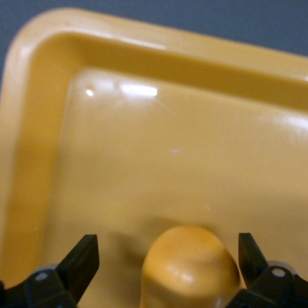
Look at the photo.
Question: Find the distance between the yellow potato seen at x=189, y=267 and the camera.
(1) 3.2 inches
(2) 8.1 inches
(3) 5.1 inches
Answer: 3

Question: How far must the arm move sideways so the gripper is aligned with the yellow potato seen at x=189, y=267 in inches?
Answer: Right: 0.5 inches.

